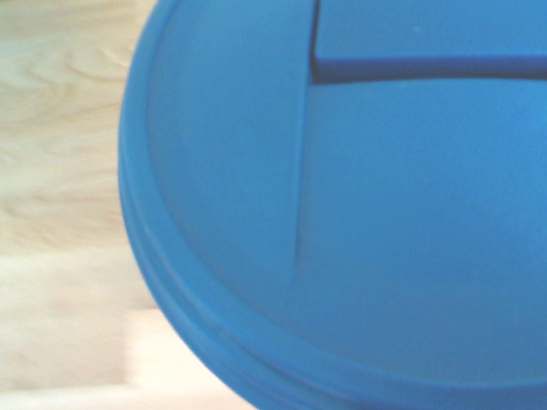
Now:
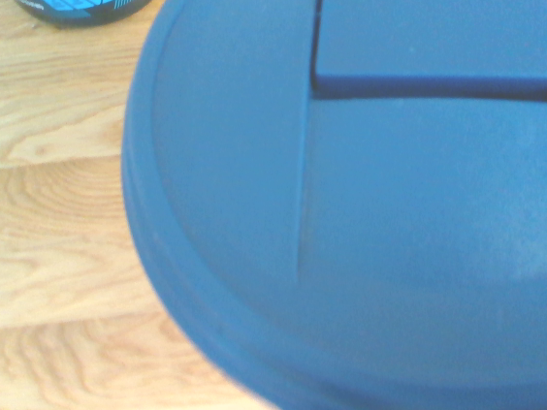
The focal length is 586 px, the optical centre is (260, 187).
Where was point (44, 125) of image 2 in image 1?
out of view
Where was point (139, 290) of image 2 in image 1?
[0, 183]
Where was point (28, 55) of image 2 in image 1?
out of view
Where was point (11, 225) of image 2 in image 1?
out of view
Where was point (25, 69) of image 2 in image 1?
out of view
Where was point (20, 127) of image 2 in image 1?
out of view
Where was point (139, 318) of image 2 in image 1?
out of view
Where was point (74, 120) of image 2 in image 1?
out of view
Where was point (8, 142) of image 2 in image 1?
out of view
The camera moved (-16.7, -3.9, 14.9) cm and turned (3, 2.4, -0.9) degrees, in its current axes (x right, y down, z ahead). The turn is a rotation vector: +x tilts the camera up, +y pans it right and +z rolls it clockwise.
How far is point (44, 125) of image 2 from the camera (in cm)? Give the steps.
In image 1: out of view, so can't triangulate
Depth ≈ 38.2 cm
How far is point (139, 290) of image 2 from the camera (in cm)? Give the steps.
In image 1: (0, 183)
Lens distortion: small
Corrected for the turn = (0, 183) rotated by (-3, -2.4, 0.9) degrees = (-30, 210)
Parallax in x = -30 − 139 = -169 px
Pixels from centre = -30 − 260 = -290 px
Depth = (focal length × move right − pixels from centre × move ahead) / parallax = (586 × (-16.7) − (-290) × 14.9) / (-169) = (-9786.2 − (-4321)) / (-169) = -5465.2 / (-169) = 32.3 cm
